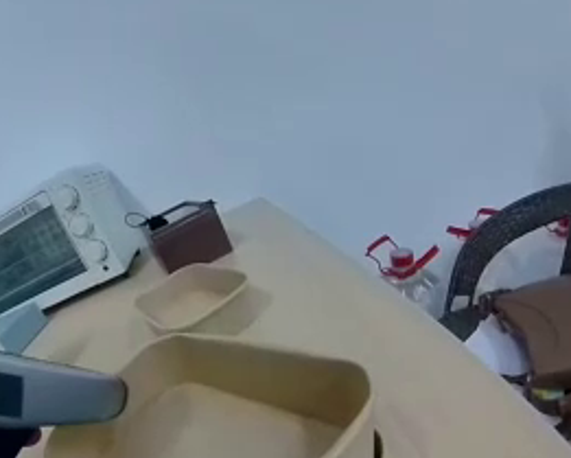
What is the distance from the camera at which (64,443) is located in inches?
4.57

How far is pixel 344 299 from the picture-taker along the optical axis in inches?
13.58

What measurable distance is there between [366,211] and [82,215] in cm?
76.6

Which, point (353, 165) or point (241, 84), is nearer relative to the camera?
point (241, 84)

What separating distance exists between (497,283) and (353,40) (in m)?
0.730

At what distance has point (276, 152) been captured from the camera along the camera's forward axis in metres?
0.920

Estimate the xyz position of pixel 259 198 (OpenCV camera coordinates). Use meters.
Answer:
(-0.070, -0.085, 0.928)

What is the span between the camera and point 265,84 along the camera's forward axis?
88.1cm

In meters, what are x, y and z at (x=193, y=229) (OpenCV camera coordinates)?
(-0.155, -0.003, 0.559)

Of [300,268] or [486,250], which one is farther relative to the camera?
[486,250]

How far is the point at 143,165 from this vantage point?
33.10 inches

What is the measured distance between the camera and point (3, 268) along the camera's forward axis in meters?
0.577

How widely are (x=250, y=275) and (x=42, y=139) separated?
731 mm

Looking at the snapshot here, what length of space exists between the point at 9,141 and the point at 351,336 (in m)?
0.981

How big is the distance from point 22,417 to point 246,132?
862mm

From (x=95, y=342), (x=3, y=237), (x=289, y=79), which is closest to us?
(x=95, y=342)

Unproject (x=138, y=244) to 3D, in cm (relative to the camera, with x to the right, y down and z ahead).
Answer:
(-38.3, 3.0, 82.2)

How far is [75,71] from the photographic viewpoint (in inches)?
29.44

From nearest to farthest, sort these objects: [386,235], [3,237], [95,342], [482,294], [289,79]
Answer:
[95,342]
[3,237]
[482,294]
[289,79]
[386,235]

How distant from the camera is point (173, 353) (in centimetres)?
16.3

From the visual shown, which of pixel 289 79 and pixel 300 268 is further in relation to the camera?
pixel 289 79

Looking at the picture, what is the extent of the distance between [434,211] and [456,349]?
90.8 centimetres

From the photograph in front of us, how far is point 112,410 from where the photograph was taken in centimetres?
13.3
